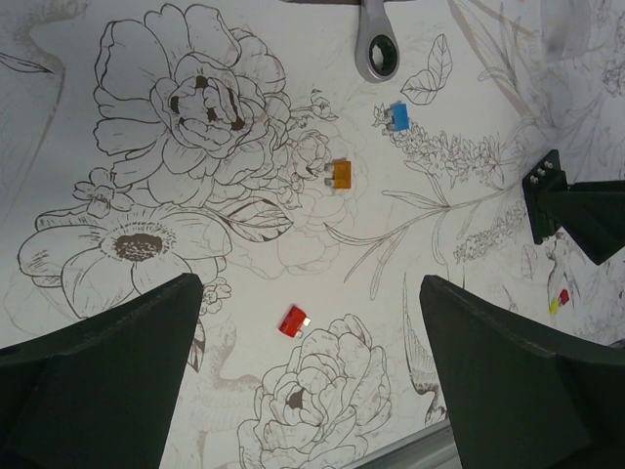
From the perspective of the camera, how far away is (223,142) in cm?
21.6

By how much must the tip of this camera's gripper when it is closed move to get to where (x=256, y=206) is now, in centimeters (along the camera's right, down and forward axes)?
(-2.8, -3.6, 8.4)

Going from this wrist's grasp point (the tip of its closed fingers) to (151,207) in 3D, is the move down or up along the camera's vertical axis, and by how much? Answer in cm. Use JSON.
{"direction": "up", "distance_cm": 3.3}

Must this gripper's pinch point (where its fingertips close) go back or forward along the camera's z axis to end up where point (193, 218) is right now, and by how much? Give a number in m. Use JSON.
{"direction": "forward", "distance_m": 0.064}

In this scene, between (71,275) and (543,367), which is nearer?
(543,367)

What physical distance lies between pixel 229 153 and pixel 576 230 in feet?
1.043

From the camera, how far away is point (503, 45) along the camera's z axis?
1.134 ft

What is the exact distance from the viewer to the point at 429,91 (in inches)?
11.86

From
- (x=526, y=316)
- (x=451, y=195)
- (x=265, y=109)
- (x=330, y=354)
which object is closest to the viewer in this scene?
(x=265, y=109)

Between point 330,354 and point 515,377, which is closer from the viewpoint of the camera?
point 515,377

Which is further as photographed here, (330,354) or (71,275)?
(330,354)

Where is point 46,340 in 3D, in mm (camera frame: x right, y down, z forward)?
(-58, 23, 82)

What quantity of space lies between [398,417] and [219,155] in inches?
10.83

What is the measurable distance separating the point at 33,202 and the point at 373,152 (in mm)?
207

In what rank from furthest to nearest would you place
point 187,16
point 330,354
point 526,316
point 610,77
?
point 610,77
point 526,316
point 330,354
point 187,16

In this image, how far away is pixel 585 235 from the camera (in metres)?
0.340

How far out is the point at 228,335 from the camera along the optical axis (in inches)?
9.27

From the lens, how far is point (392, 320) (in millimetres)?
317

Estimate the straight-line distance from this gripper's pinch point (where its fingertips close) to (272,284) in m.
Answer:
0.101

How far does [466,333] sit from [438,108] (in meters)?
0.250

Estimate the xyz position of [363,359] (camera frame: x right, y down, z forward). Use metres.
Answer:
(0.041, 0.098, 0.305)

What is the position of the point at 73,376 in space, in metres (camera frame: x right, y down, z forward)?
(-0.045, 0.026, 0.071)

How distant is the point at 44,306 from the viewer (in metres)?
0.180

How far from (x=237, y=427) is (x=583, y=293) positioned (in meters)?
0.513

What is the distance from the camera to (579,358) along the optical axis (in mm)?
67

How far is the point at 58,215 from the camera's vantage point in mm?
178

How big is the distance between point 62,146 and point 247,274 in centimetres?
11.7
